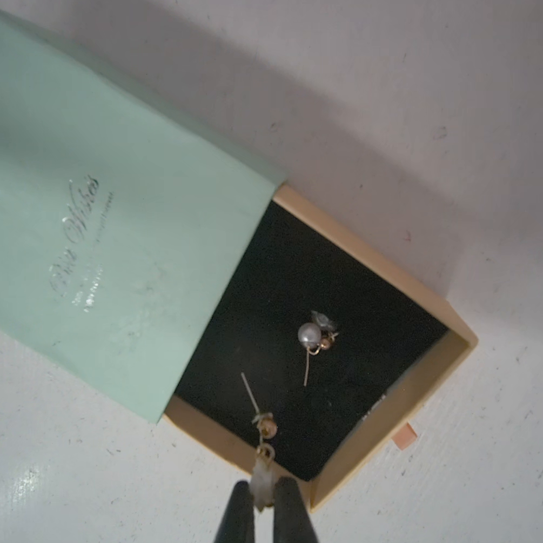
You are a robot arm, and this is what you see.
Input: If the jaws kept going straight ahead, would they pass within 20mm of the drop earring @ (319, 334)? Return a boolean.
Output: False
Input: how far in front of the tool tip is the drop earring @ (319, 334), along the approach
(Unit: mm) Roughly is fine.
Output: 47mm
